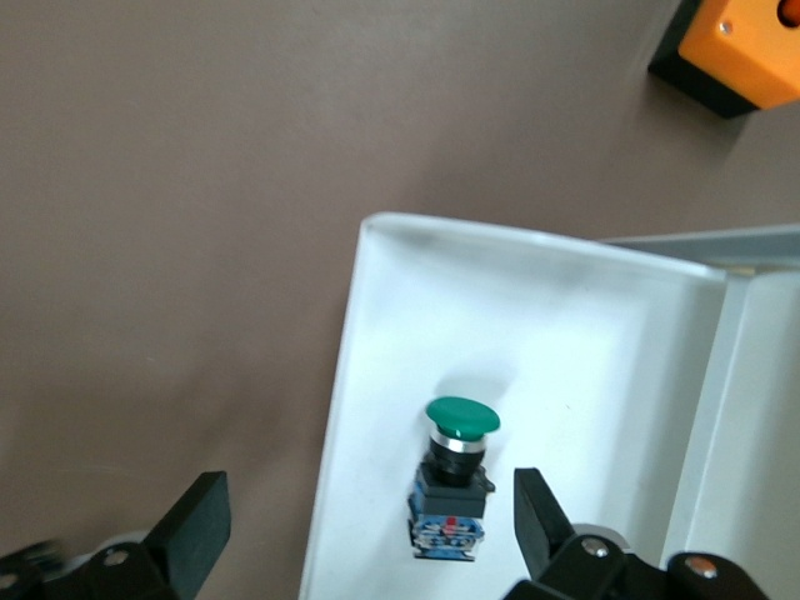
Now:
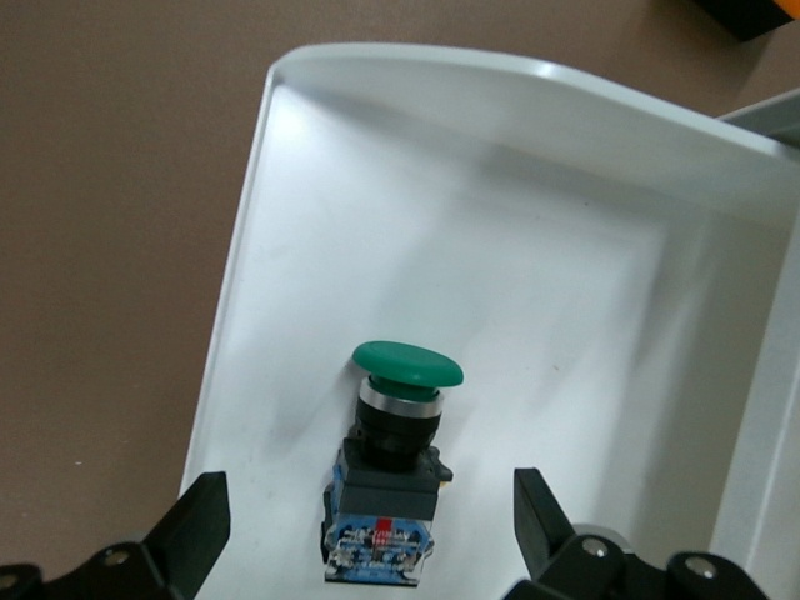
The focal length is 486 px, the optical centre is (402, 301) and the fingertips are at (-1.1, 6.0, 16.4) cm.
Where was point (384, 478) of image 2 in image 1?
[450, 491]
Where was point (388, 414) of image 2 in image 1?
[451, 450]
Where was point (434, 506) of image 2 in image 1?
[483, 509]
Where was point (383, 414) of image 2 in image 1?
[447, 450]
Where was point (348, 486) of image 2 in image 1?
[427, 497]
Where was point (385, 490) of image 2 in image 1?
[451, 499]
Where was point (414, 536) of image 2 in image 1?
[471, 528]
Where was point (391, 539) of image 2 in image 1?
[456, 530]
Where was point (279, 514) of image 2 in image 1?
[378, 513]
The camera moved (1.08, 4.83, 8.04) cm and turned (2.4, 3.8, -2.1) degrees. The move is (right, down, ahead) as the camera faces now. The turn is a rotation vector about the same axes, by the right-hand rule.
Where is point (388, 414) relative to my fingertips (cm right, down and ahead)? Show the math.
In image 1: (451, 450)
Lens distortion: small
Without the rotation = (451, 450) rotated by (-2.4, -3.8, 2.1) degrees = (413, 473)
Parallax in y = 473 - 414 = 59 px
Pixels from centre = 473 - 301 = 172 px
Depth = (focal length × move down - pixels from centre × move ahead) / parallax = (486 × 4.83 - 172 × 8.04) / 59 = (2347.38 - 1382.88) / 59 = 964.5 / 59 = 16.3 cm
Right of the camera = (x - centre x) × depth / focal length = (388 - 402) × 16.3 / 486 = -0.5 cm
Down from the camera = (y - centre y) × depth / focal length = (414 - 301) × 16.3 / 486 = 3.8 cm
Offset = (right, down, depth) - fingertips = (-0.5, 3.8, 16.3) - (-1.1, 6.0, 16.4) = (0.6, -2.2, -0.1) cm
Between the fingers? no
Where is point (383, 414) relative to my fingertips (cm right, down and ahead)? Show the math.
In image 1: (447, 450)
Lens distortion: small
Without the rotation = (447, 450) rotated by (-2.4, -3.8, 2.1) degrees = (409, 473)
Parallax in y = 473 - 414 = 59 px
Pixels from centre = 473 - 301 = 172 px
Depth = (focal length × move down - pixels from centre × move ahead) / parallax = (486 × 4.83 - 172 × 8.04) / 59 = (2347.38 - 1382.88) / 59 = 964.5 / 59 = 16.3 cm
Right of the camera = (x - centre x) × depth / focal length = (383 - 402) × 16.3 / 486 = -0.6 cm
Down from the camera = (y - centre y) × depth / focal length = (414 - 301) × 16.3 / 486 = 3.8 cm
Offset = (right, down, depth) - fingertips = (-0.6, 3.8, 16.3) - (-1.1, 6.0, 16.4) = (0.5, -2.2, -0.1) cm
Between the fingers? no
